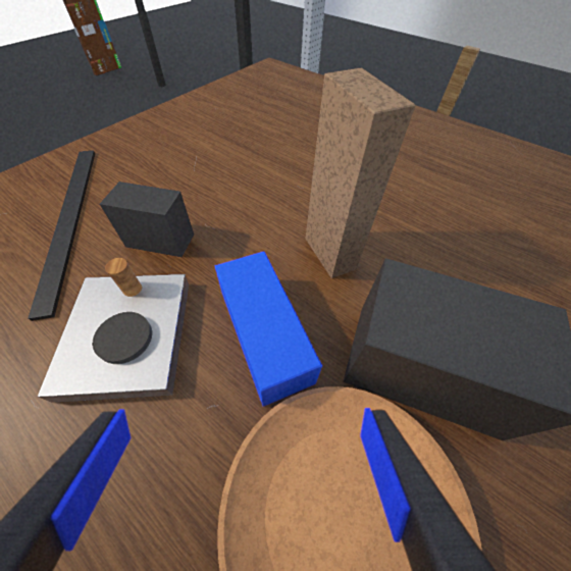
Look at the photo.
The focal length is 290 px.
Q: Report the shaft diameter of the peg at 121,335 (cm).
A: 5 cm.
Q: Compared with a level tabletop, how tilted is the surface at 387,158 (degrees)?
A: 90 degrees.
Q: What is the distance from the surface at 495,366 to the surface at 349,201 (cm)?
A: 16 cm.
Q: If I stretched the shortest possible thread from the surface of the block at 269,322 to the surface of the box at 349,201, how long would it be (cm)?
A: 7 cm.
